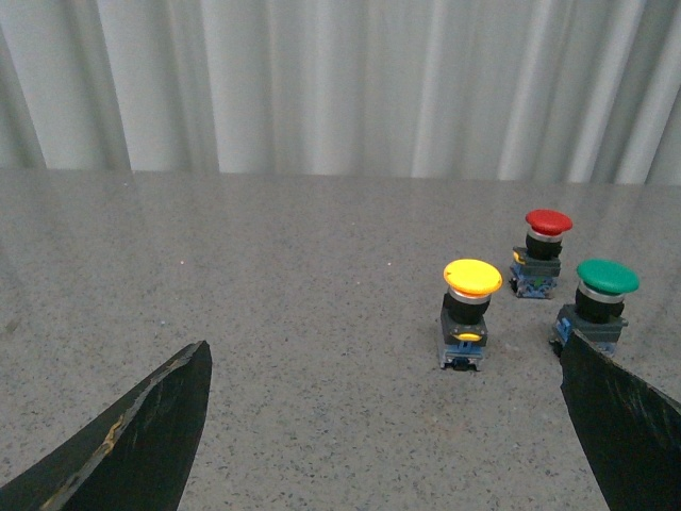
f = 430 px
If a robot sorting these two by position mixed up its rule and ordered them right-to-left instead of left-to-right, which comes first, the yellow cap near (474, 277) or the green button near (609, 277)?
Answer:
the green button
If a sideways scanning beam hits the green button near (609, 277) after the yellow cap near (474, 277), is it travelling toward the left or right?
Answer:
right
